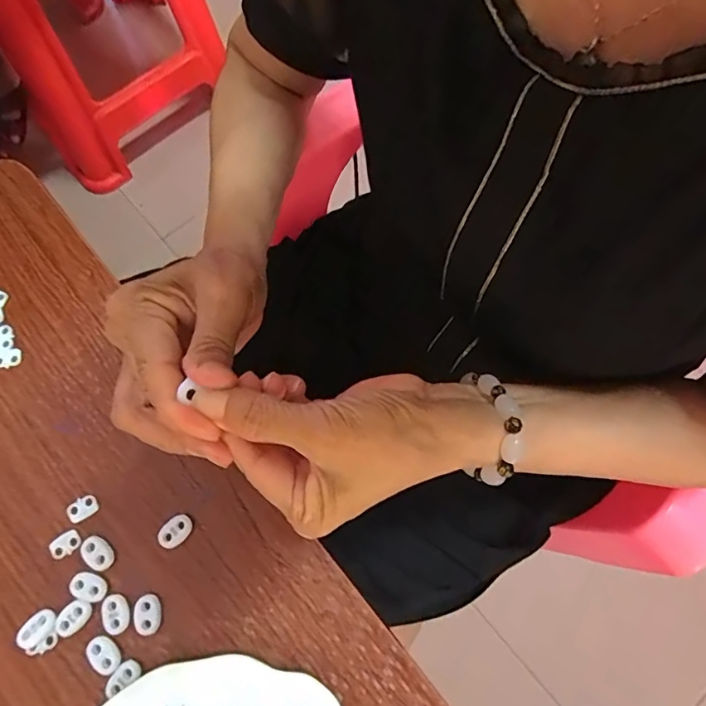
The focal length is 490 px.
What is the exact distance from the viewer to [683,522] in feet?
1.311

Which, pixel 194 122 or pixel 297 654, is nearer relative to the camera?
pixel 297 654

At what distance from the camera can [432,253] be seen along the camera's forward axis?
1.354ft

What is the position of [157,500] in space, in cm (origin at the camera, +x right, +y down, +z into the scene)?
(-13.0, 9.8, 32.6)

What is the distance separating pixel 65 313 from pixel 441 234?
297mm

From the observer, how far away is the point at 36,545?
1.036 ft

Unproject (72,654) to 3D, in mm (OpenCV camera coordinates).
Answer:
(-172, 185, 301)

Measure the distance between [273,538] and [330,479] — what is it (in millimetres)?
128

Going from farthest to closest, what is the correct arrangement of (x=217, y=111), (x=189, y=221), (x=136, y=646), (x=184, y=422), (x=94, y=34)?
1. (x=94, y=34)
2. (x=189, y=221)
3. (x=217, y=111)
4. (x=136, y=646)
5. (x=184, y=422)

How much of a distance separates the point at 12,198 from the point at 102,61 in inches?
41.31

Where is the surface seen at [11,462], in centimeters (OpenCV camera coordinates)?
(-23.1, 7.4, 33.1)

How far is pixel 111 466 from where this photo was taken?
1.094 feet

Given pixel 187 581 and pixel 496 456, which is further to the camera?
pixel 187 581

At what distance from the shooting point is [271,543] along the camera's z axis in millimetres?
324

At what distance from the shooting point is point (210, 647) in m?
0.303

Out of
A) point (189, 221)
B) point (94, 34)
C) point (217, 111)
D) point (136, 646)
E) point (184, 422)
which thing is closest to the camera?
point (184, 422)

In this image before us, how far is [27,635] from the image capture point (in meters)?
0.295

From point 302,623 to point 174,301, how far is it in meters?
0.215

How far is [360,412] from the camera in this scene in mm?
212

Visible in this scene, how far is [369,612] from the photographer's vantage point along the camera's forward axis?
0.314m

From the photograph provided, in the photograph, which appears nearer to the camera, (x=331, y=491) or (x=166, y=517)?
(x=331, y=491)

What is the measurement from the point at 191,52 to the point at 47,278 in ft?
2.381

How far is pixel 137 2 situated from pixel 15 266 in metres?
0.988
